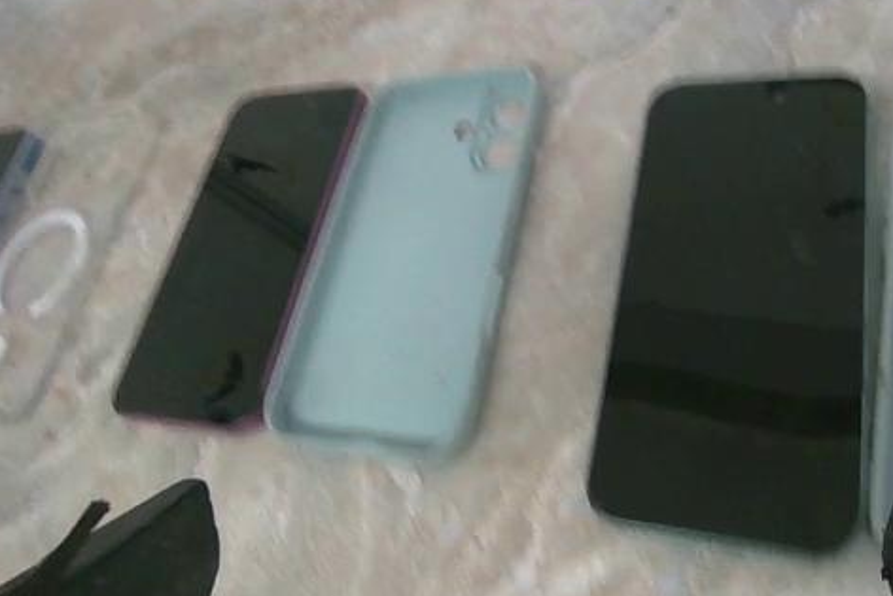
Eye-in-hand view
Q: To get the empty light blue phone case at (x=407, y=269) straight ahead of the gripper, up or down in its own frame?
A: down
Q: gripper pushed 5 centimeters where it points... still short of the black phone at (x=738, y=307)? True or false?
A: True
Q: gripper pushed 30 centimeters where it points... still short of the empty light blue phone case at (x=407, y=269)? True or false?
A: False
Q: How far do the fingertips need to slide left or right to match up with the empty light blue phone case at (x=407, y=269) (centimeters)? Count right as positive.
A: -5.0
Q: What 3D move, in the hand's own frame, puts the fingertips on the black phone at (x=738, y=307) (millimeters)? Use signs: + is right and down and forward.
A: (54, 34, 112)
